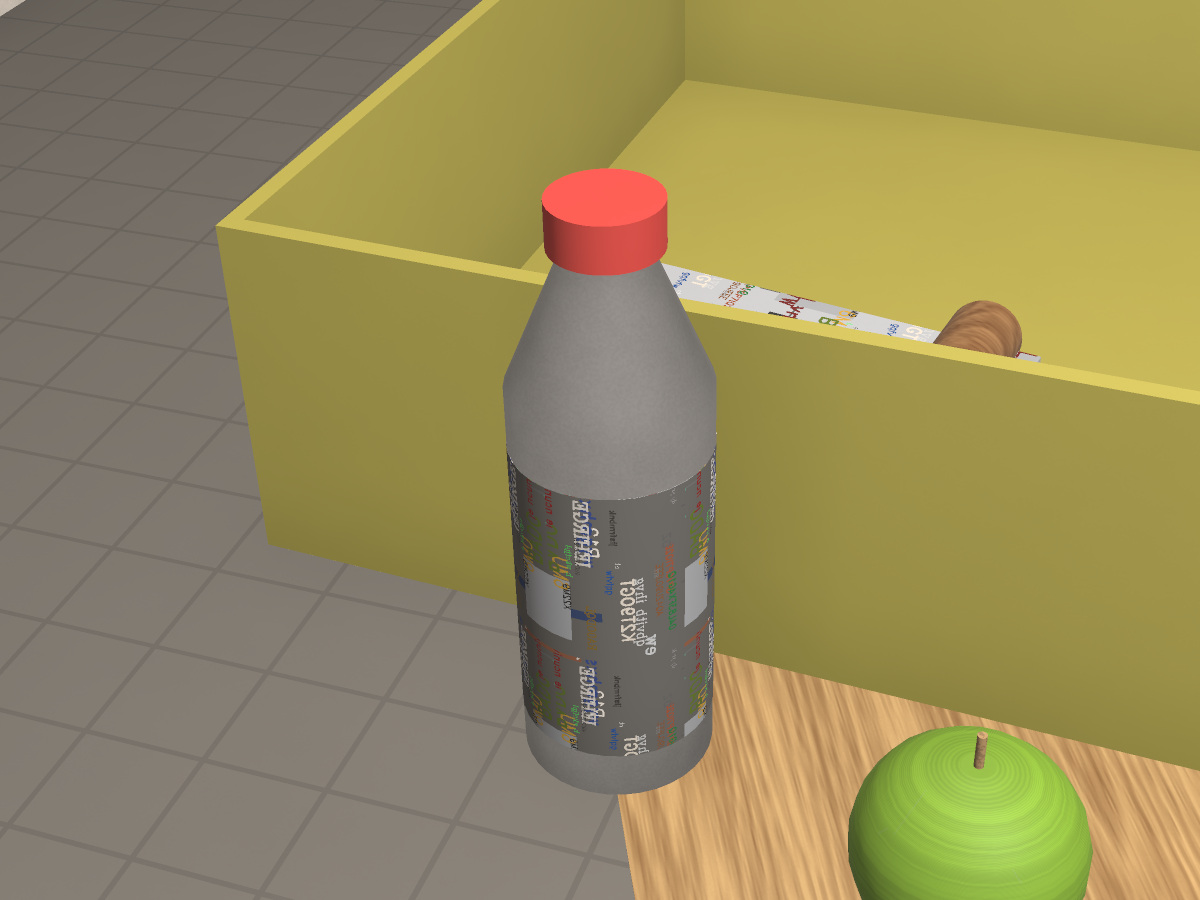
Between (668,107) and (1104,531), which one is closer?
(1104,531)

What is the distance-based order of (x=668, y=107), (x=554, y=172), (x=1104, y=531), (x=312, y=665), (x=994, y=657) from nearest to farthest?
(x=1104, y=531) → (x=994, y=657) → (x=312, y=665) → (x=554, y=172) → (x=668, y=107)

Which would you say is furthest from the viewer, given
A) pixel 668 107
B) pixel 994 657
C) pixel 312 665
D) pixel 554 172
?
pixel 668 107

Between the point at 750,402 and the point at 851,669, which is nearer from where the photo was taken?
the point at 750,402

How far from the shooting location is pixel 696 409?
45.0cm

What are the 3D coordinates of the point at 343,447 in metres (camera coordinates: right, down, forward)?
(-0.080, -0.001, 0.571)

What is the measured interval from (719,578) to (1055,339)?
0.223 m

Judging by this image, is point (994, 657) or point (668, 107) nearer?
point (994, 657)

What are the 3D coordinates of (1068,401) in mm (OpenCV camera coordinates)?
(119, -12, 464)

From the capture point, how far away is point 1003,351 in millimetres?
596

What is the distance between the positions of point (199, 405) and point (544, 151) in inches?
7.08

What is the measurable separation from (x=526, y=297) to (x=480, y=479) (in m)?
0.070

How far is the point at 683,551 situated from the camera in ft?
1.542

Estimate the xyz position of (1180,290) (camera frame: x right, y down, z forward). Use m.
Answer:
(0.230, -0.063, 0.724)

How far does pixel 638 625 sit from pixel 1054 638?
0.395 ft

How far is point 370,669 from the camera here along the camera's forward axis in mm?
558

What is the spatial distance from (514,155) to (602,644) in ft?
0.977

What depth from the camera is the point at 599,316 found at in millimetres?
436

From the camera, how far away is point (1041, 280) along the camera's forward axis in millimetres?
733

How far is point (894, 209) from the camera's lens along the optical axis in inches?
30.94

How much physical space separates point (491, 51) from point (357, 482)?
0.640 ft

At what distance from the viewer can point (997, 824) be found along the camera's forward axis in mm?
430

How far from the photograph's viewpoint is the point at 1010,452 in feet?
1.571
